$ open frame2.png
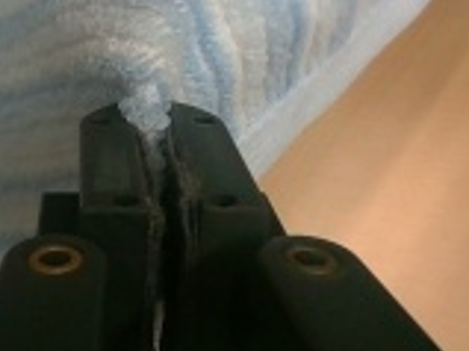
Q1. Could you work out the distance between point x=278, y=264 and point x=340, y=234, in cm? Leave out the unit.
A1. 16.6

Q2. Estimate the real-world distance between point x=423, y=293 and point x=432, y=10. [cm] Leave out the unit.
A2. 11.3

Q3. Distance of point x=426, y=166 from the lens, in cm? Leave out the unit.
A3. 25.7

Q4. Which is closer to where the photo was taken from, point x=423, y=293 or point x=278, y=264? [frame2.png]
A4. point x=278, y=264

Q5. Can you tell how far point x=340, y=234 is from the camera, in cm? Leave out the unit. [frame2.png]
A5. 24.0

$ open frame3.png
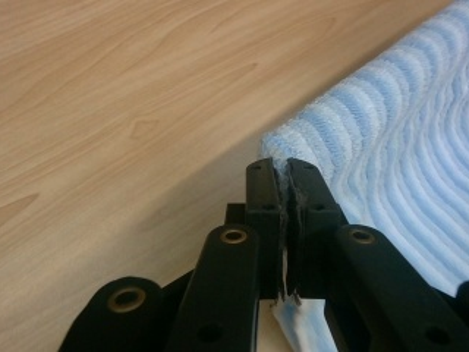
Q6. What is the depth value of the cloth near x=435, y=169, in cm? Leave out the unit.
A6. 22.2

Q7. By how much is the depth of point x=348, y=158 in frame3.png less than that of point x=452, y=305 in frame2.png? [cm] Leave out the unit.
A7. 7.5

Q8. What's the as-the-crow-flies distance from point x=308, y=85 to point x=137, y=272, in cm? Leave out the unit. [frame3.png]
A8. 18.1

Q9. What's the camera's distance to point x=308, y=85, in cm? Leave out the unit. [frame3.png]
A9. 24.8

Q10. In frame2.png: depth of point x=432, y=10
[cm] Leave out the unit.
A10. 27.7

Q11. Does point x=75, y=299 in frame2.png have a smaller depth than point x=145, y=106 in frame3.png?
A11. Yes.

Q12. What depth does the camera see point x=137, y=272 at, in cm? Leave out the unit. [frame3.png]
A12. 17.8

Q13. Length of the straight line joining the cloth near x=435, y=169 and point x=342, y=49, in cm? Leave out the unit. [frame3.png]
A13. 12.6

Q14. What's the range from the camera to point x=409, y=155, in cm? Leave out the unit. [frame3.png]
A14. 21.8

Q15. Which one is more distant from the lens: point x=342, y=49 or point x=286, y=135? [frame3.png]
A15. point x=342, y=49

